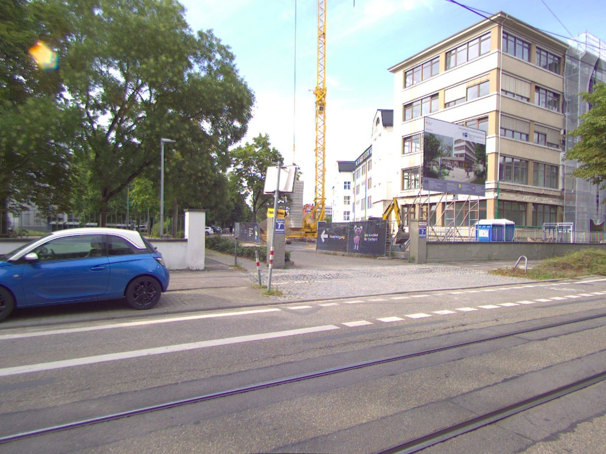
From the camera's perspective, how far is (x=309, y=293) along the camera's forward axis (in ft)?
29.6

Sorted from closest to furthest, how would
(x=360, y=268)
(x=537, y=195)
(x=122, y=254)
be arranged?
(x=122, y=254) < (x=360, y=268) < (x=537, y=195)

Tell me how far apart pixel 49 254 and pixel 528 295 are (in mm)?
10273

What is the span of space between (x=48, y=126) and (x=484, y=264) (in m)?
19.3

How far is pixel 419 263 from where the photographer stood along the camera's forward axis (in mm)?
16117

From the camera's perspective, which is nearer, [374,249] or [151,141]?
[151,141]

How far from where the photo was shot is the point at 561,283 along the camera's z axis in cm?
1195

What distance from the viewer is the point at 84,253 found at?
649 centimetres

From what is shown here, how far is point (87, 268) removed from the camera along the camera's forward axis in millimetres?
6376

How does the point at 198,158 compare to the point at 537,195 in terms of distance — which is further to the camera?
the point at 537,195

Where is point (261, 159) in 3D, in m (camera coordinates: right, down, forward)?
(-4.62, -7.14, 40.74)

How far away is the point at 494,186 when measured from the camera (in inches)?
1420

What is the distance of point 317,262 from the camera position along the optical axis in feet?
50.0

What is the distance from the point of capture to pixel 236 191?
41.9 meters

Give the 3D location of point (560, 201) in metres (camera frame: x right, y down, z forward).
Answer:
(28.57, -2.74, 42.50)

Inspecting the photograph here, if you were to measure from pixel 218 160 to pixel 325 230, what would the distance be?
8051 mm

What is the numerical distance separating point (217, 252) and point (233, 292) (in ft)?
32.0

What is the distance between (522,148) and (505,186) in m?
4.63

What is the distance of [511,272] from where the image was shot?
14767mm

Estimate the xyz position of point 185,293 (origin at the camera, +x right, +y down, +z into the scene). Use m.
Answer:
(-2.70, 1.45, 8.43)

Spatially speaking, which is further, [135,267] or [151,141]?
[151,141]

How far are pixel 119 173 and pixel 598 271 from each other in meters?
21.6

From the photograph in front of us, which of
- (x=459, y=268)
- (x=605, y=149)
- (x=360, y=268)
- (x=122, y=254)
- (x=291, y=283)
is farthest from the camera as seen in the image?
(x=605, y=149)
